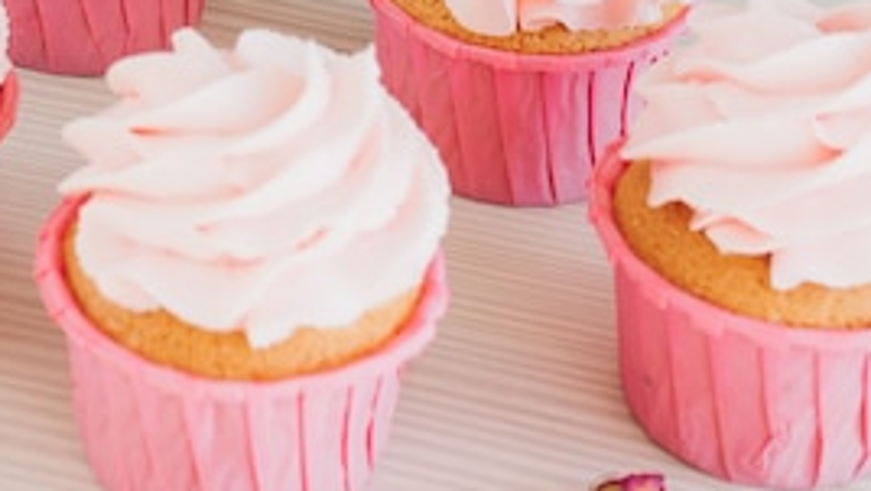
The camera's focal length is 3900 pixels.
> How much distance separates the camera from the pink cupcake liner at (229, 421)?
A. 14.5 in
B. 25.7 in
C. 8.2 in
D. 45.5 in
B
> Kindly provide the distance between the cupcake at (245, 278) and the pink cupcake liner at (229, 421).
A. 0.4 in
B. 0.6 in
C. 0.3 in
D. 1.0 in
D
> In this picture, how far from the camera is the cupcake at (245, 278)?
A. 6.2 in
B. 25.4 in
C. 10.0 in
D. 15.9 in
B
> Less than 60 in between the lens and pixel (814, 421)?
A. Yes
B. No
A
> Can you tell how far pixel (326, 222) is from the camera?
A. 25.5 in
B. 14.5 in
A
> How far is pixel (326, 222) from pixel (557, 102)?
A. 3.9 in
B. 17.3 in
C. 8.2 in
A
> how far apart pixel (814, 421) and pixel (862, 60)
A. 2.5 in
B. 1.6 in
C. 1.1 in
A
